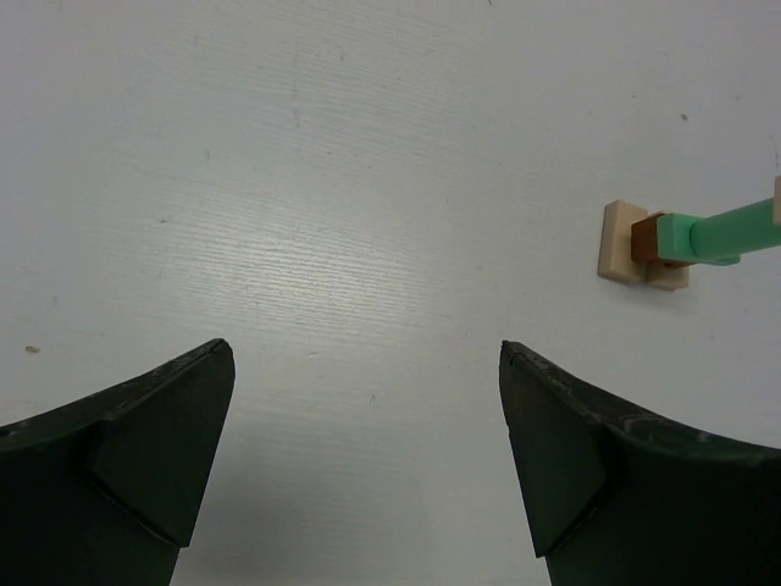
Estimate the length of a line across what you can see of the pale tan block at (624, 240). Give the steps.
True size ≈ 6.3 cm
Endpoints: (619, 281), (629, 203)
Size in pixels = √((629 - 619)² + (281 - 203)²) = 79 px
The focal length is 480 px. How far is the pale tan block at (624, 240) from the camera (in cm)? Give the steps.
Distance from the camera = focal length × true size / size in pixels = 480 × 6.3 / 79 = 38.3 cm
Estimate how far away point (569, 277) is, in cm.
36.8
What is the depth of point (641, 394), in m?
0.37
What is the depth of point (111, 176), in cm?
28.9
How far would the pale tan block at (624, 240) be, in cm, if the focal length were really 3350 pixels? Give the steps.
Distance from the camera = focal length × true size / size in pixels = 3350 × 6.3 / 79 = 267.2 cm
